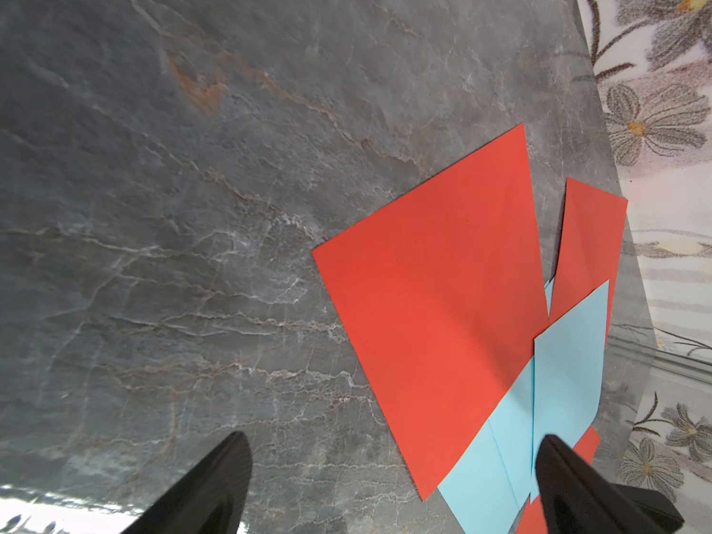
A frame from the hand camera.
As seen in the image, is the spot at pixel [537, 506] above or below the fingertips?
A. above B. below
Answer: B
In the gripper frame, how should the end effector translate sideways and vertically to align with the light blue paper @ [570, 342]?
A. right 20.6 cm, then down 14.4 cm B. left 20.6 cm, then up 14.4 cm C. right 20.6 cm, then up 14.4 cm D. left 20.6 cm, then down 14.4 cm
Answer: A
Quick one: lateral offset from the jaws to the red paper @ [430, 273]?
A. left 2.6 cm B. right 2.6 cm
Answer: B
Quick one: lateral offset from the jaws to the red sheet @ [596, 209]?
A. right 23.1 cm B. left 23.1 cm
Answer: A
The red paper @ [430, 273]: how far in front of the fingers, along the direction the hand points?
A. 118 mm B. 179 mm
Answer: A
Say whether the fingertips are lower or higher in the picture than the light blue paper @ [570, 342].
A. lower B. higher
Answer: A
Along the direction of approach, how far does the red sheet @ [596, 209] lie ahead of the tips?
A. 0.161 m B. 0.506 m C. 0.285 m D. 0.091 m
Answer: C
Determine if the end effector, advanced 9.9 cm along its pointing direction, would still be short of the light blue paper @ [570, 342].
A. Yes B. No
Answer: A
